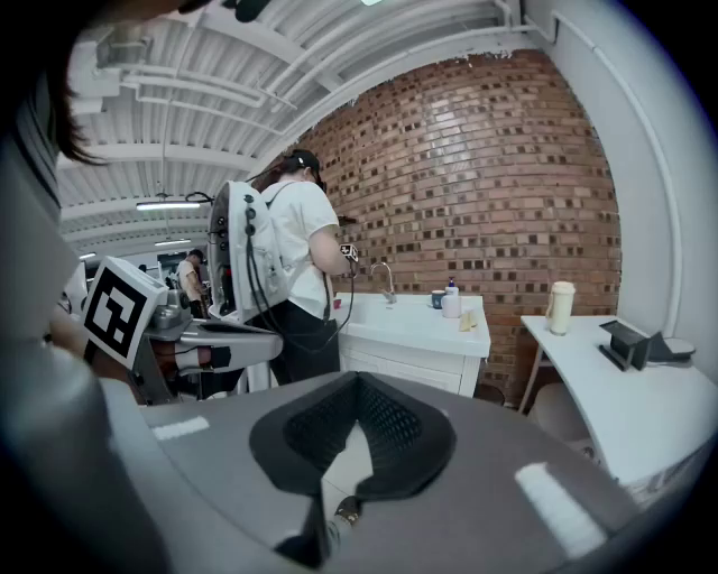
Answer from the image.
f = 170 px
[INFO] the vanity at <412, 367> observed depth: 57.6 centimeters
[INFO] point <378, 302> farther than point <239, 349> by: 93.8 centimeters
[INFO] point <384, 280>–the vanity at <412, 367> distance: 64.1 centimeters
